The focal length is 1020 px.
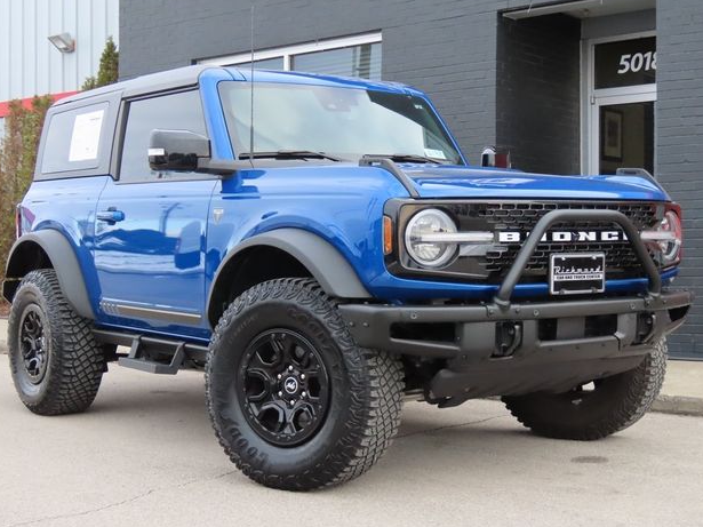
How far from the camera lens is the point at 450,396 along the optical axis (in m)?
4.56

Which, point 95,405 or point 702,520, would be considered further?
point 95,405

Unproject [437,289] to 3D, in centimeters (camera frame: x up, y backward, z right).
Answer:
(-11, -437, 37)

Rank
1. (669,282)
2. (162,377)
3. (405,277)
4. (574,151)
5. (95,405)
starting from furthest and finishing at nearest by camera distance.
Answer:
(574,151)
(162,377)
(95,405)
(669,282)
(405,277)

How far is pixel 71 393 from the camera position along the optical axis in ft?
21.6

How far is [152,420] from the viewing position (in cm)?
676

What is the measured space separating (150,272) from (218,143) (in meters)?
0.86

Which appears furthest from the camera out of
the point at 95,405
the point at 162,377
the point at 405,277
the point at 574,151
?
the point at 574,151

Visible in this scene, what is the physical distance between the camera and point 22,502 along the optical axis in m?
4.64

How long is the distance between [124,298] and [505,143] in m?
5.51

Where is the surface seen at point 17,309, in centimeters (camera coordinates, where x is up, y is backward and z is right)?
(-31, -694, -226)

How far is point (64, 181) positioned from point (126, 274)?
1280 mm

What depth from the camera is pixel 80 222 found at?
6456 mm

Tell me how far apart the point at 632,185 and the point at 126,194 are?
2.91m

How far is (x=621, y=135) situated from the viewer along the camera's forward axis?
11127 mm

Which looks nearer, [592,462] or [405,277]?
[405,277]

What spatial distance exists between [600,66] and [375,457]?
793 cm

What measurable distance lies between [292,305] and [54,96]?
45.4 feet

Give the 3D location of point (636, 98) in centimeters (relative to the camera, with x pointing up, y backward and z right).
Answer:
(176, -1095, 304)

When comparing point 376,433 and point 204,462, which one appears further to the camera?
point 204,462

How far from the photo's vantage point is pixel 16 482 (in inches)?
197

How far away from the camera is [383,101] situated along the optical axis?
20.4 feet

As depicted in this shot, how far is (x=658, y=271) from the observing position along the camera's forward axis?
5.09 m
